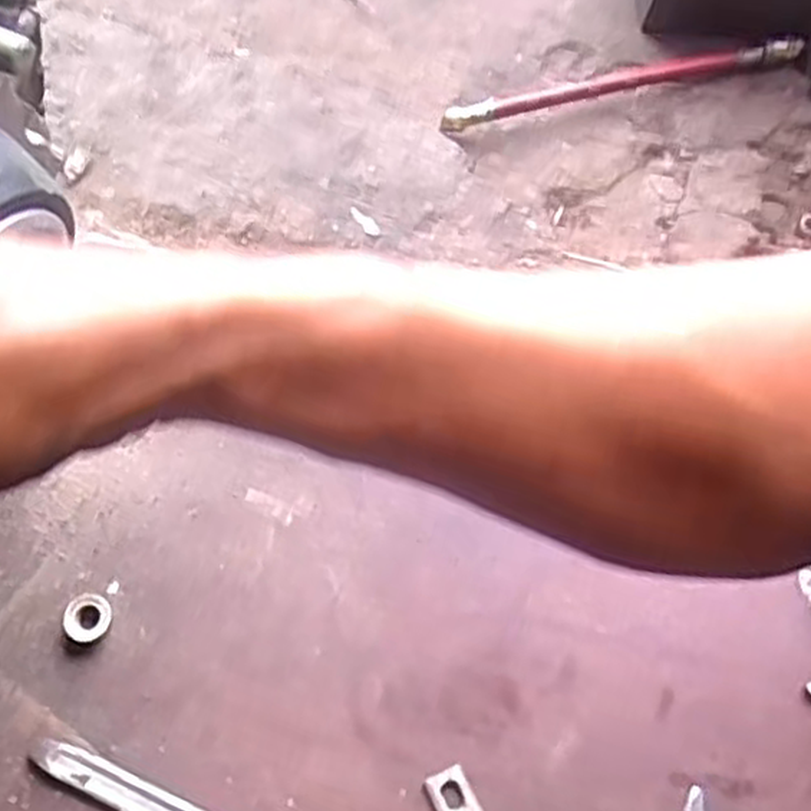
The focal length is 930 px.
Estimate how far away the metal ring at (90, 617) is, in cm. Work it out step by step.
Edge pixels: (86, 593), (86, 646)
True size: about 3.0 cm
Size in pixels = 646 - 593 = 53 px
Distance from the camera = focal length * true size / size in pixels = 930 * 3.0 / 53 = 52.6 cm
